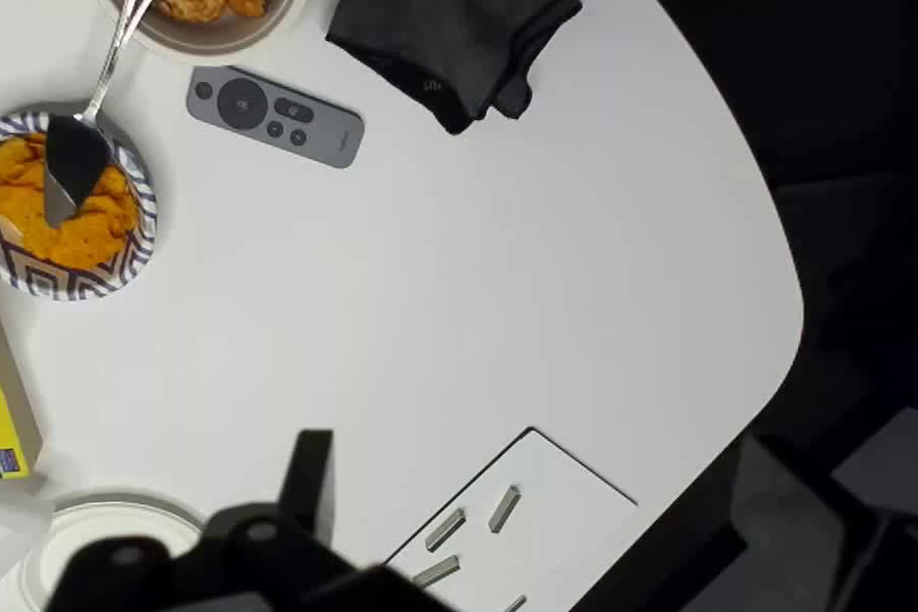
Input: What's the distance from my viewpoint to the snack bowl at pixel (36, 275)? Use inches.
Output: 24.2 in.
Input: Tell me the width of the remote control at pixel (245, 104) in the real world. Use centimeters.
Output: 4.6 cm.
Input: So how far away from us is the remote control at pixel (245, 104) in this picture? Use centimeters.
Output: 59.6 cm.
